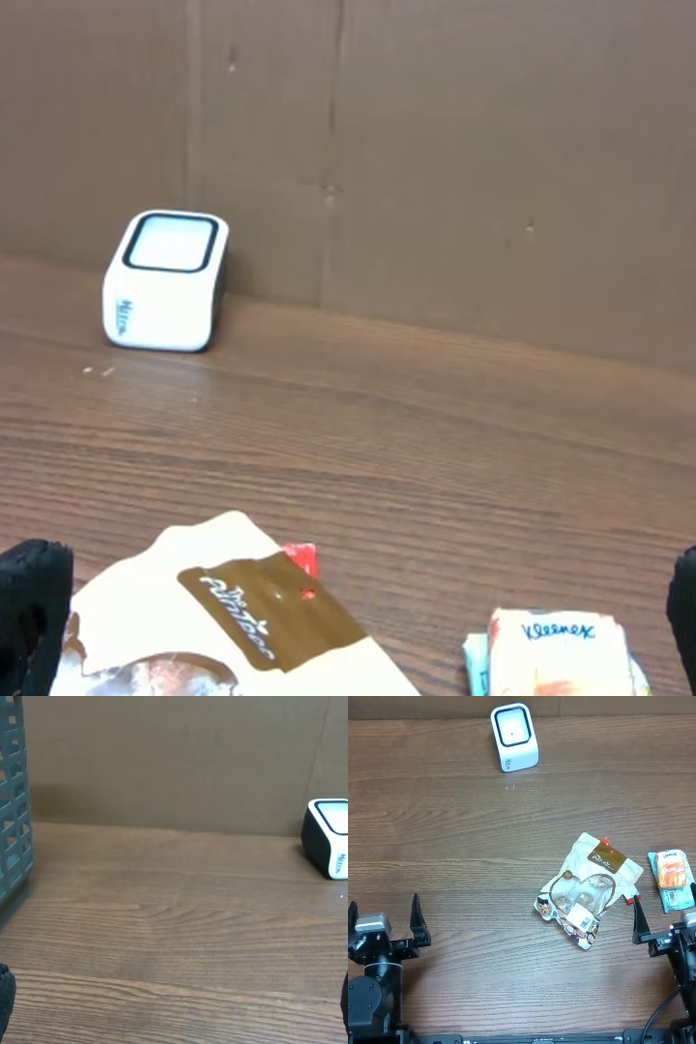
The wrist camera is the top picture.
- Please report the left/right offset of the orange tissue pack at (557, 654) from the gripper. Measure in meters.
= 0.068 to the right
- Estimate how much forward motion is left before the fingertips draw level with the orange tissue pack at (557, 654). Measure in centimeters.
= 9.3
